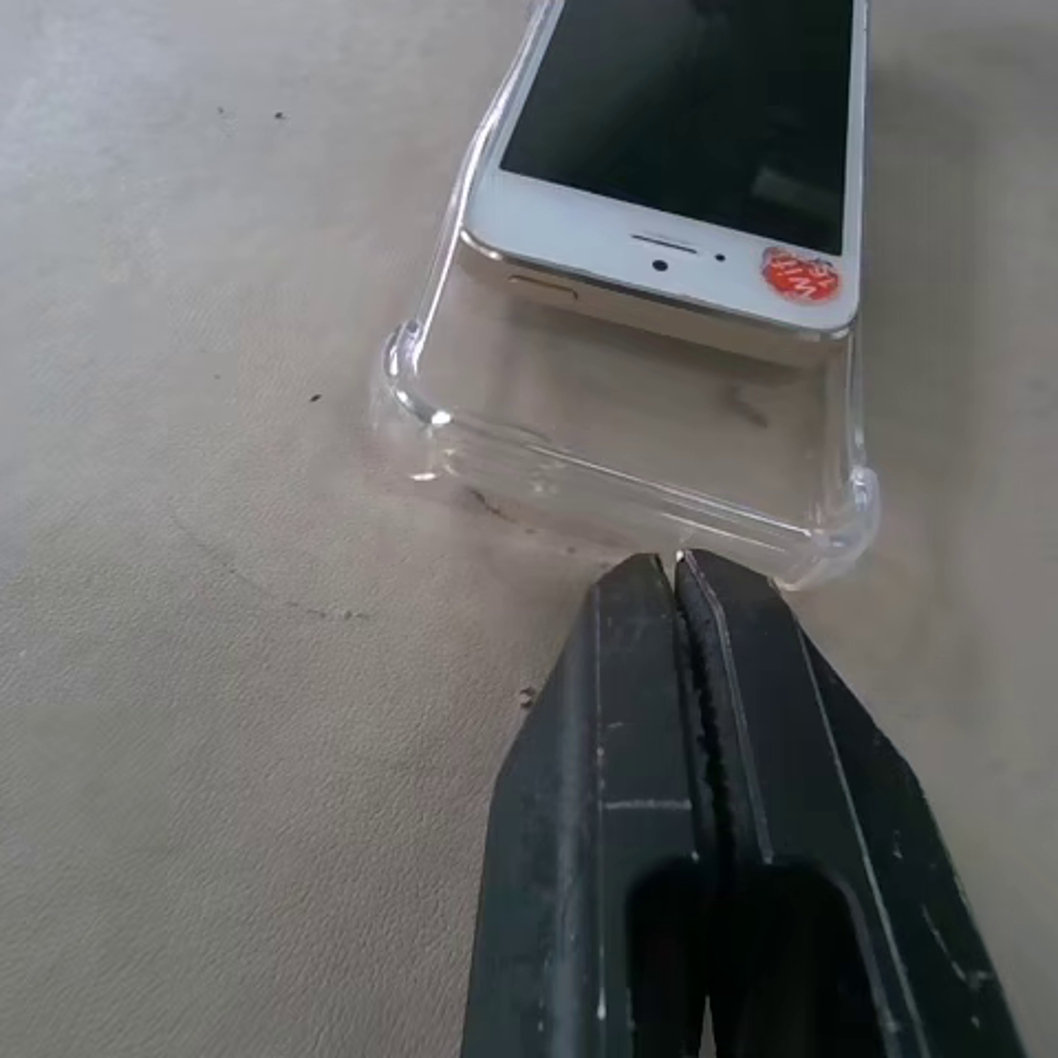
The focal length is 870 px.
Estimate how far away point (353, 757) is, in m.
0.09
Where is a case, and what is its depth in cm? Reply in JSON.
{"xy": [666, 441], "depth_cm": 11.2}
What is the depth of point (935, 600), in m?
0.10
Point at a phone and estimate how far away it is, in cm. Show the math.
Pixel: (671, 175)
Endpoints: (481, 168), (862, 181)
Size in the image = √((862 − 481)² + (181 − 168)²) = 381 px
Real size ≈ 5.4 cm
Distance from the camera = focal length × real size ÷ size in the image = 870 × 5.4 ÷ 381 = 12.3 cm
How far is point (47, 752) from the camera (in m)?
0.08
